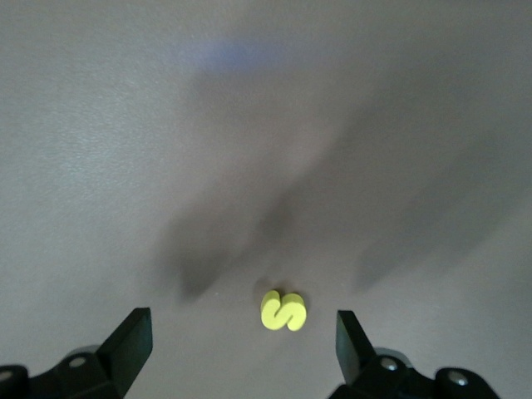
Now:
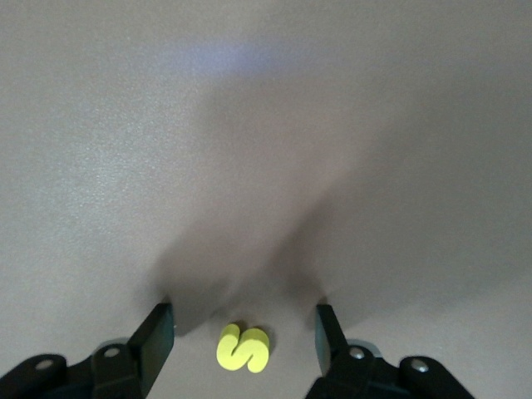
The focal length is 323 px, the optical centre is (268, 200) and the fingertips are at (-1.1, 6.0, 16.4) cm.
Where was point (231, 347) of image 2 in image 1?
[274, 310]
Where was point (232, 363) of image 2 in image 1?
[275, 324]
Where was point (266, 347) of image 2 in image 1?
[304, 308]
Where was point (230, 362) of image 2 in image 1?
[273, 322]
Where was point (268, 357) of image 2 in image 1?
[306, 316]
